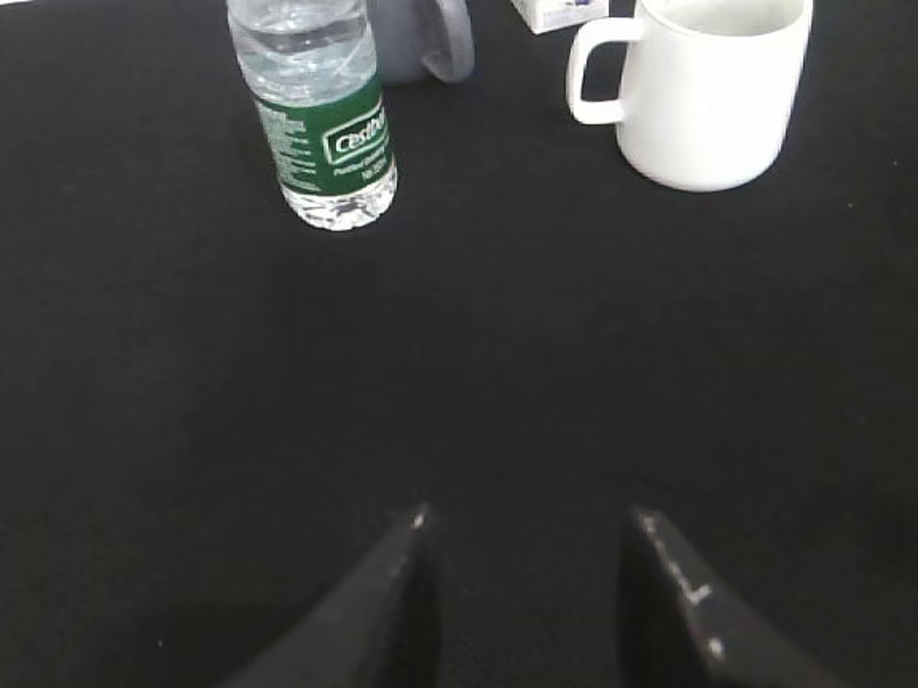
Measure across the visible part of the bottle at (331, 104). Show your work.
Actual span ≈ 5.4 cm
Opposite edges: (262, 121), (380, 93)
Span in the image = sqrt((380 - 262)^2 + (121 - 93)^2) = 121 px
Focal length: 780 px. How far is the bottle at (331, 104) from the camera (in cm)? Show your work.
Distance = focal length * actual span / span in the image = 780 * 5.4 / 121 = 34.8 cm
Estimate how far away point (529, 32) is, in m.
0.510
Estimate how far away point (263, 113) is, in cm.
34.9
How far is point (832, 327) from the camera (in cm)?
35.6
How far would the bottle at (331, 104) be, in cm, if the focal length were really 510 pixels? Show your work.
Distance = focal length * actual span / span in the image = 510 * 5.4 / 121 = 22.8 cm
